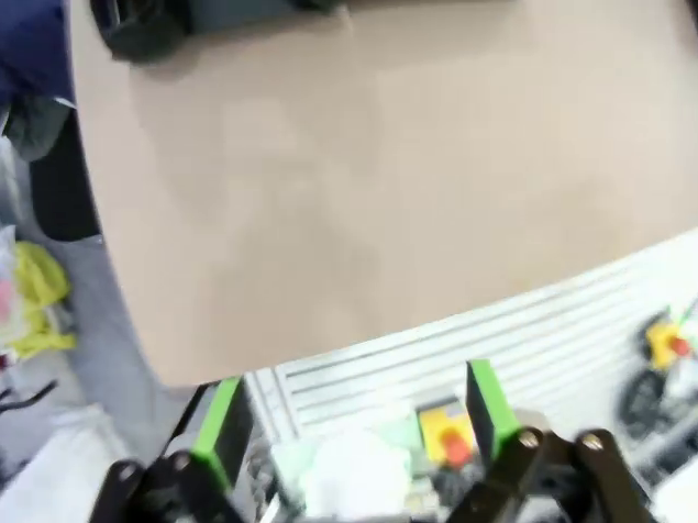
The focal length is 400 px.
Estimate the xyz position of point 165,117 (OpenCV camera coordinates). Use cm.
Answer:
(-19.3, -15.2, 37.0)

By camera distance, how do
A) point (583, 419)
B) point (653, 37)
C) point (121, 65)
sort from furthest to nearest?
point (583, 419) > point (653, 37) > point (121, 65)

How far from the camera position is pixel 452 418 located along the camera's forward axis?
0.569 meters

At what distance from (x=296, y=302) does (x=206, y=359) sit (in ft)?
0.411

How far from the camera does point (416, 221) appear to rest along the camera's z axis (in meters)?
0.421

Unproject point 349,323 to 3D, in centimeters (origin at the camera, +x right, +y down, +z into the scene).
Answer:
(0.0, 6.8, 43.3)

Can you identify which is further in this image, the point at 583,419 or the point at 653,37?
the point at 583,419

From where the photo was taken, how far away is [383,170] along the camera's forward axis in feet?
1.334

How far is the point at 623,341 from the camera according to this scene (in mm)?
644

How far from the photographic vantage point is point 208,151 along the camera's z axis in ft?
1.256

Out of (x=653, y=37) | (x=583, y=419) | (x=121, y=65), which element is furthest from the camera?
(x=583, y=419)

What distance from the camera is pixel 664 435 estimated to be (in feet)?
2.275

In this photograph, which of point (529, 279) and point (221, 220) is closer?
point (221, 220)

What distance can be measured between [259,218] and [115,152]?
18.0cm

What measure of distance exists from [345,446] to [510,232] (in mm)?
396

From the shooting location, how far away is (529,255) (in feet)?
1.453

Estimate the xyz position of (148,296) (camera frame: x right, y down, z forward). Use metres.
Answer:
(-0.222, 0.038, 0.403)

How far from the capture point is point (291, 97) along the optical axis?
382 mm

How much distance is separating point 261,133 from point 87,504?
58.06 inches

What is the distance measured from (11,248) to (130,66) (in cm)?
120.7

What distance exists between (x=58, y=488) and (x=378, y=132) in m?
1.531

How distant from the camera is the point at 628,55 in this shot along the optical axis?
0.405 metres
